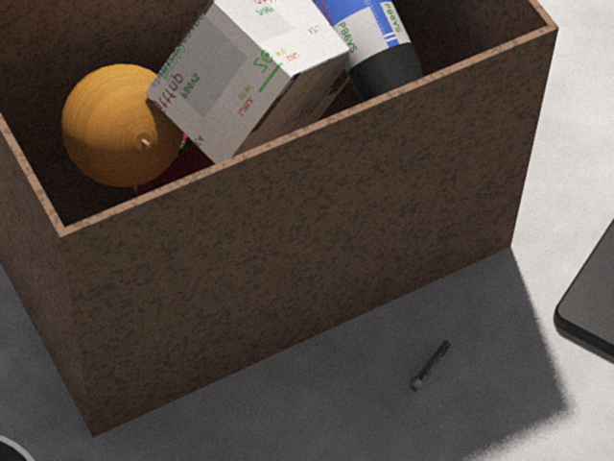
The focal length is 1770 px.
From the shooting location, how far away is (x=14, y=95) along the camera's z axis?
1108 millimetres

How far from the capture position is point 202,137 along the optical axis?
1.030 meters

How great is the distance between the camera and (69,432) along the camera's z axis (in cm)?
107.7

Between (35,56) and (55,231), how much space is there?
221mm

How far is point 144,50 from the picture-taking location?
113.8 centimetres

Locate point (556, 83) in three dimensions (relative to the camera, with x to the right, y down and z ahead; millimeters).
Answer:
(175, -103, 1238)

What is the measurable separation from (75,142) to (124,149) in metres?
0.031

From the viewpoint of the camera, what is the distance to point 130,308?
98.1 centimetres

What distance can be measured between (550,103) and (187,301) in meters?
0.349

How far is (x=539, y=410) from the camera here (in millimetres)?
1094

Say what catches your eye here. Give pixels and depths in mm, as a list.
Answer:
- bottle (372,45): 1044 mm
- box (250,74): 1002 mm

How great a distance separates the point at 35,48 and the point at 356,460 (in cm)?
31.8

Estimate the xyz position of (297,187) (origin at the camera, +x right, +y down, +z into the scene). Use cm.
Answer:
(-0.5, -2.3, 97.0)

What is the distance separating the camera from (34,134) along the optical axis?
1149 millimetres

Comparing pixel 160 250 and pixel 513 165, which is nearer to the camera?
pixel 160 250

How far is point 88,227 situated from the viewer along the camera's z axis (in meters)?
0.898

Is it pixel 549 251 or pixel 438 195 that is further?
pixel 549 251

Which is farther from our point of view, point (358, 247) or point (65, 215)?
point (65, 215)
